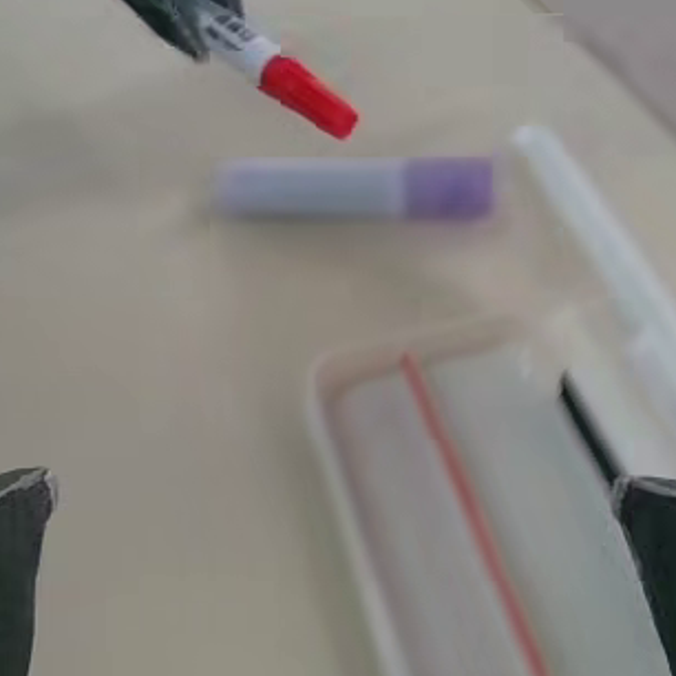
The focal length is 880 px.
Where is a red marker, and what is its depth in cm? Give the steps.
Pixel: (233, 40)
Edge pixels: (197, 10), (349, 131)
Apparent size = √((349 − 197)² + (131 − 10)²) = 194 px
Real size ≈ 6.0 cm
Depth = focal length × real size / apparent size = 880 × 6.0 / 194 = 27.2 cm
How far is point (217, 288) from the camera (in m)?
0.34
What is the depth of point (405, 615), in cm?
25.7
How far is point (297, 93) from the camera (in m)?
0.25
